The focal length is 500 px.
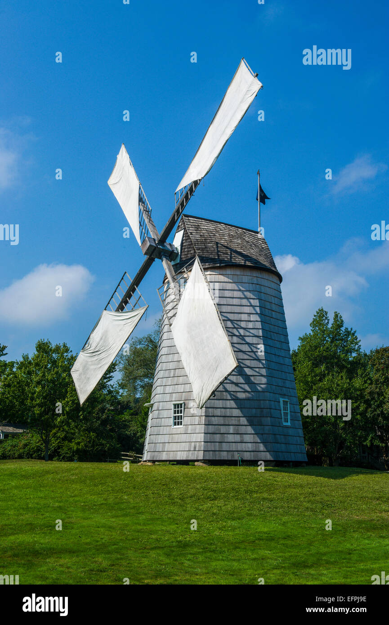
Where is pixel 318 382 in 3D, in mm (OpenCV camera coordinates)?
(9925, 5628, 40312)

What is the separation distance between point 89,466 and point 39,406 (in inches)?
460

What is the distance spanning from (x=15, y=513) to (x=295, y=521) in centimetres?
796

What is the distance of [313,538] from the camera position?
13.1 metres

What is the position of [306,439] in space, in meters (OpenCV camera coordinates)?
(8.72, 9.86, 39.25)

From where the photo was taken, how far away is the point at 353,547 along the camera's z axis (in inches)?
494

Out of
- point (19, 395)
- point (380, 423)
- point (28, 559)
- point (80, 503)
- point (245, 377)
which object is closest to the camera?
point (28, 559)

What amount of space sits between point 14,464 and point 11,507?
8.94m

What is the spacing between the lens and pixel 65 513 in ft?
46.8

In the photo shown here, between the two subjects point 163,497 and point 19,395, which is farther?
point 19,395

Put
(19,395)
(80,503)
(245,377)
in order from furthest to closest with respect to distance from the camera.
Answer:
1. (19,395)
2. (245,377)
3. (80,503)

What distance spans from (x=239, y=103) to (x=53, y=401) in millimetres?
22165

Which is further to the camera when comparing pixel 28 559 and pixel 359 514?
pixel 359 514

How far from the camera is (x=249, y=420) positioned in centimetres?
2261

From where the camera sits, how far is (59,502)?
15438mm

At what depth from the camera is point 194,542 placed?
12.2 metres

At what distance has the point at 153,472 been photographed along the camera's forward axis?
63.6 ft

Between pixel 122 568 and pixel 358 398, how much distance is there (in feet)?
106

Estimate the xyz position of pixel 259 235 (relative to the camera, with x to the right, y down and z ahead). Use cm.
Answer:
(373, -444, 2900)

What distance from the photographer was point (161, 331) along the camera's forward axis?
27.2 metres

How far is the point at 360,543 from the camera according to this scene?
13.0 meters

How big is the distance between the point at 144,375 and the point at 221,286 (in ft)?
94.0

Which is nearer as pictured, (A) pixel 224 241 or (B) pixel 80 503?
(B) pixel 80 503
